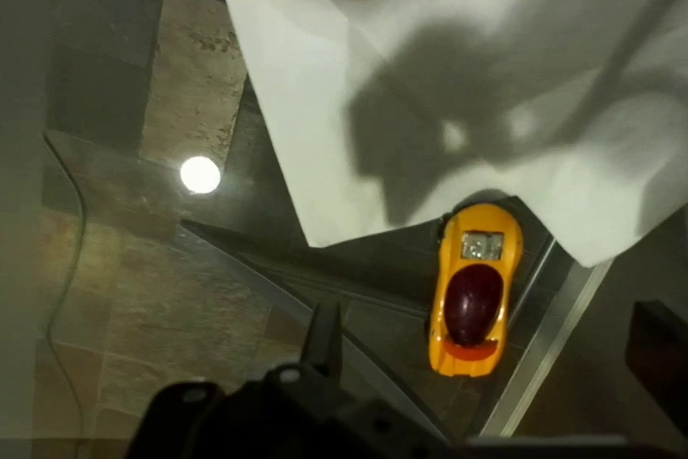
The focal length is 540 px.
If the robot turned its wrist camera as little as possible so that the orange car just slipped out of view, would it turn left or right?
Left.

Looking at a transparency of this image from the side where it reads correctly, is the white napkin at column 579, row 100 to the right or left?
Right.

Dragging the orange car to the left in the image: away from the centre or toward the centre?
Toward the centre.

